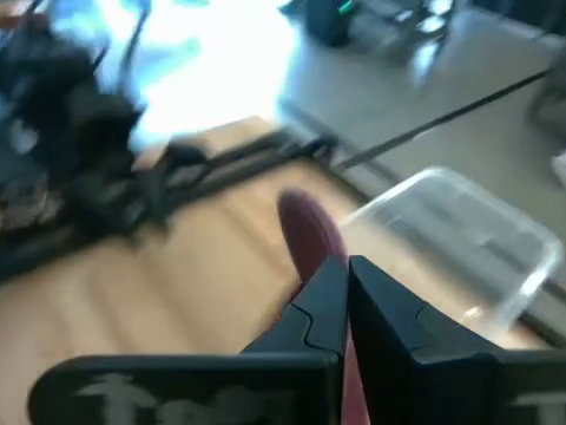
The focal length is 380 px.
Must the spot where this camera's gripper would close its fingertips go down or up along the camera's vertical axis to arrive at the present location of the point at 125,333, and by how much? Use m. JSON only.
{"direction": "down", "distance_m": 0.125}

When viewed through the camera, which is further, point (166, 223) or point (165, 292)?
point (166, 223)

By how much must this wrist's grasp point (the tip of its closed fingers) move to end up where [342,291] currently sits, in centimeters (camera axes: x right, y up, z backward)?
(-0.8, 0.2, 2.7)

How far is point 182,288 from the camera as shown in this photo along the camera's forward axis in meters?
0.522

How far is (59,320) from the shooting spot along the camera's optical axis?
0.480m

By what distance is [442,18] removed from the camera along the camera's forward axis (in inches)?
148.60

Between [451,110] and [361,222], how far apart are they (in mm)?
2706

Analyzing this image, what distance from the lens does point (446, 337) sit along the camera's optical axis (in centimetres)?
6.0

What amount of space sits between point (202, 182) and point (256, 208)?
0.104 metres

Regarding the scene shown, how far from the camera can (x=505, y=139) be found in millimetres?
2653

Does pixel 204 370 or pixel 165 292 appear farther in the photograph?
pixel 165 292

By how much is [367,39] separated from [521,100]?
156.3cm

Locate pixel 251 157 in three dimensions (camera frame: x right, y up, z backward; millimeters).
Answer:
(-57, 104, -734)

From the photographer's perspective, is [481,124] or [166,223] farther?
[481,124]

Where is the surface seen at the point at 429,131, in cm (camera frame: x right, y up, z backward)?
(105.7, 58.0, -266.4)

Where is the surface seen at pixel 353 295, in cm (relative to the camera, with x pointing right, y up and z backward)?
(1.7, -1.9, -8.9)

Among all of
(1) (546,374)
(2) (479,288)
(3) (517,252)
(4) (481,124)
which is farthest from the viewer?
(4) (481,124)

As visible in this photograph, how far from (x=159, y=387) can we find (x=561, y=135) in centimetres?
351.2

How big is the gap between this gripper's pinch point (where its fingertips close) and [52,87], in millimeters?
388

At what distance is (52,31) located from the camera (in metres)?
0.352

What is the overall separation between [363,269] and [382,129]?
106.82 inches

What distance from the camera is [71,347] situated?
456 millimetres

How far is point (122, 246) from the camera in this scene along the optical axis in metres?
0.569

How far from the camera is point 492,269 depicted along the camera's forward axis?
53.1cm

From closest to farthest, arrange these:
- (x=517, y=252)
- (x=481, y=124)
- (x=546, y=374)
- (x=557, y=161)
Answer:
(x=546, y=374), (x=517, y=252), (x=557, y=161), (x=481, y=124)

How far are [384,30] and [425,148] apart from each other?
179.4 centimetres

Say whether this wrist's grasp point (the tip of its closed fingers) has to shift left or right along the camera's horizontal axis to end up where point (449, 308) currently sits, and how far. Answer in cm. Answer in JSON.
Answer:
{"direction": "right", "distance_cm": 21.2}
